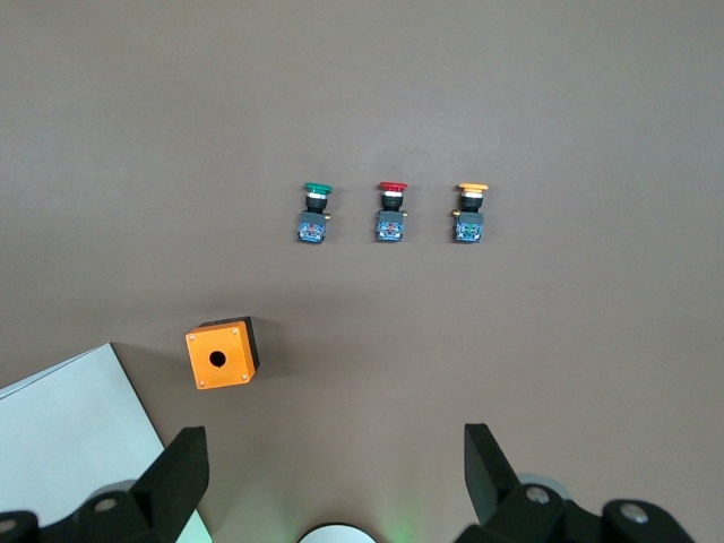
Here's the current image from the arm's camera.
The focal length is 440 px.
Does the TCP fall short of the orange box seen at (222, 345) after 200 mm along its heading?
yes

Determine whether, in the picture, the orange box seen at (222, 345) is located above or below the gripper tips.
above

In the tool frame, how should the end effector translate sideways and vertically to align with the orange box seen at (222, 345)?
left: 0.172 m and down: 0.082 m

